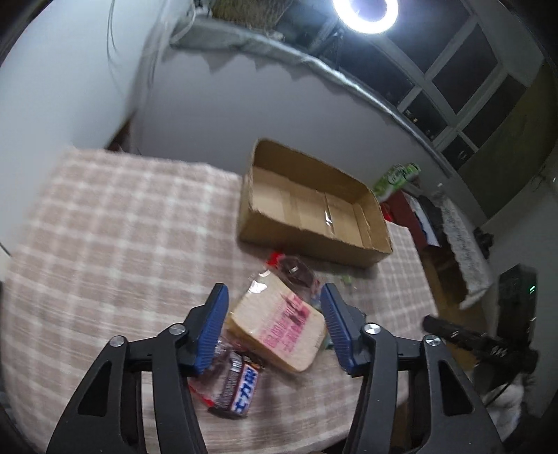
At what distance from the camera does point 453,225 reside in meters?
0.974

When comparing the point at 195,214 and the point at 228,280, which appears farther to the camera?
the point at 195,214

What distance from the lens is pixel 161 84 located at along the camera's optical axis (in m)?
0.485

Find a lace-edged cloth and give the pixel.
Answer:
(464,237)

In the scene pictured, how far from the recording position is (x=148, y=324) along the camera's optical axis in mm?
173

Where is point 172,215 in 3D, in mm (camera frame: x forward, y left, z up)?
(253, 131, 21)

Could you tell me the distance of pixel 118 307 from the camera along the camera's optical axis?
16.6 cm

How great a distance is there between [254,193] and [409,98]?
1.760 m

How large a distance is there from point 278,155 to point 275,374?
0.327m

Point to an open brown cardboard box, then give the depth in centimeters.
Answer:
[310,206], 38.0 centimeters

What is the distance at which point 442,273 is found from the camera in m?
1.226

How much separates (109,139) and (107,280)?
45.9 cm

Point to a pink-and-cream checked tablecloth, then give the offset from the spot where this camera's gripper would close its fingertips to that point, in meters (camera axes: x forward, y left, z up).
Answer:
(115, 223), offset (0.078, 0.193, 0.045)

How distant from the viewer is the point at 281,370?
8.12 inches

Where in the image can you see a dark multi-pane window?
[464, 97]

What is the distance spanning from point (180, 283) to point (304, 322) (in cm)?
14.2

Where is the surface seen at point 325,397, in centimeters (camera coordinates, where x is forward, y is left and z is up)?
(20.3, -6.3, -20.4)

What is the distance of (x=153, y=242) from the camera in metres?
0.223

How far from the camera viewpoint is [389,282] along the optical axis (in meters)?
0.379

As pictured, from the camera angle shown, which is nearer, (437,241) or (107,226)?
(107,226)

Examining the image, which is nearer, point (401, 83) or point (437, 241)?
point (437, 241)
